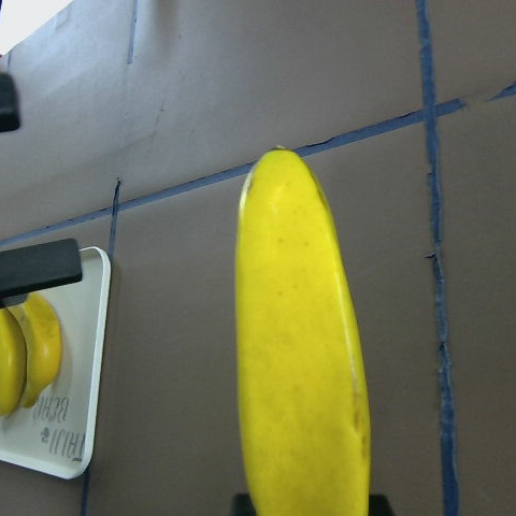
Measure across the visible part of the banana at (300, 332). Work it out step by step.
True size ≈ 3.4 cm
Endpoints: (237, 337), (357, 329)
Apparent size = √((357 - 237)² + (337 - 329)²) = 120 px
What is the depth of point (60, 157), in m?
0.74
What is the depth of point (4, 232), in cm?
81.1
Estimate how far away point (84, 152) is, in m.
0.70
